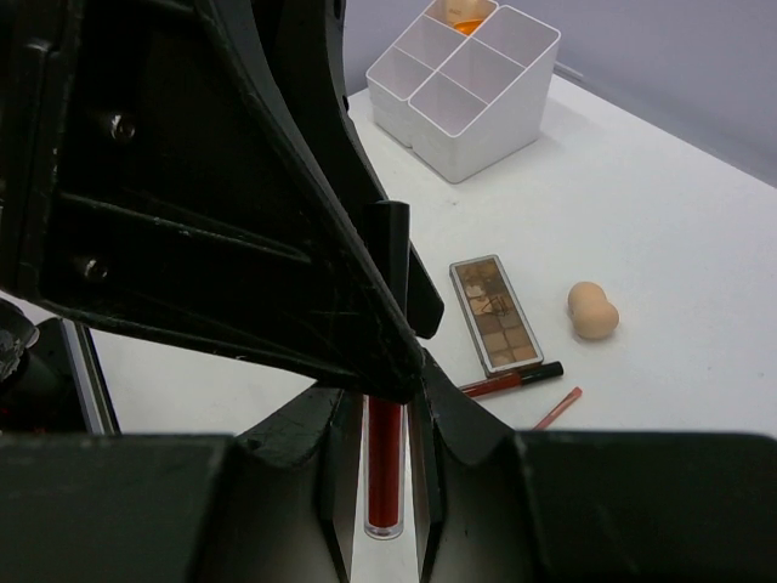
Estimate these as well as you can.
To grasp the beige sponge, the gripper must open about 3.7 cm.
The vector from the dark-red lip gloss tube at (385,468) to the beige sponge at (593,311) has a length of 32.3 cm.
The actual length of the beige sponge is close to 5.4 cm.
